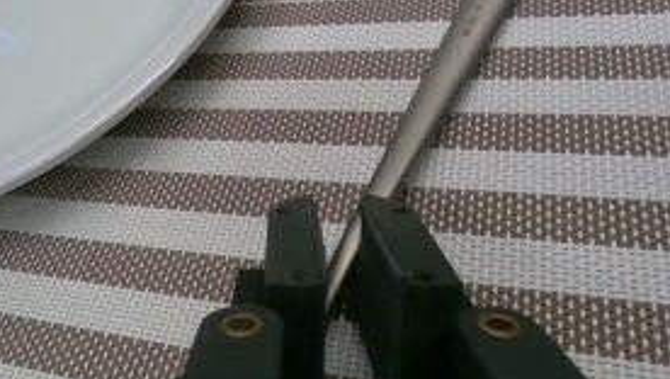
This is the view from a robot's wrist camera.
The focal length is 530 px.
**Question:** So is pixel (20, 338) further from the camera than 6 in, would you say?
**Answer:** Nope

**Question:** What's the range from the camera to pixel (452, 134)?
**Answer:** 0.130 m

